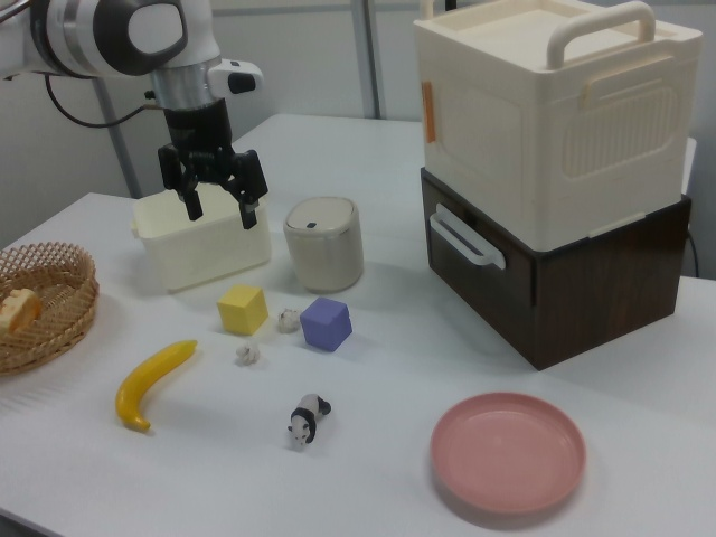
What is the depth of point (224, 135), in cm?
83.1
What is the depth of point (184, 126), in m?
0.808
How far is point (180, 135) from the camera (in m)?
0.816
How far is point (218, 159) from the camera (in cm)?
84.2
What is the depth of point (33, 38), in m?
0.710
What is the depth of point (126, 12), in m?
0.667
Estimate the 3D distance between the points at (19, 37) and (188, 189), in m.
0.268
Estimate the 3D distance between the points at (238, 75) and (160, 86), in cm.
9.1
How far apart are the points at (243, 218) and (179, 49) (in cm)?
22.5
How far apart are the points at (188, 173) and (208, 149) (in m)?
0.065
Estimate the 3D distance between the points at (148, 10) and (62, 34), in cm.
9.1
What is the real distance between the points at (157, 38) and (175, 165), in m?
0.226
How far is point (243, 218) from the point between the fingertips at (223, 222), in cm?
5.0
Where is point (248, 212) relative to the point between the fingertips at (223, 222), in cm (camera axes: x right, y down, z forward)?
4.1, -1.0, -4.3
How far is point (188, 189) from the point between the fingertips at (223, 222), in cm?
6.2
